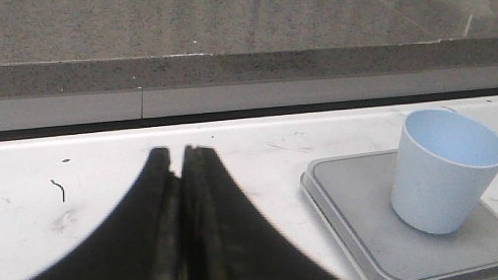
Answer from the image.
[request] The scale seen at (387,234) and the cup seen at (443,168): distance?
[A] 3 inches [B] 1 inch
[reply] A
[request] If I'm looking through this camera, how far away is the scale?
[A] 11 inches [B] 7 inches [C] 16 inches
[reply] C
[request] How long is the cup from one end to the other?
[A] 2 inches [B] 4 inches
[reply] B
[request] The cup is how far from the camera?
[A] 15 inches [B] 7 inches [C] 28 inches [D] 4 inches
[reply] A
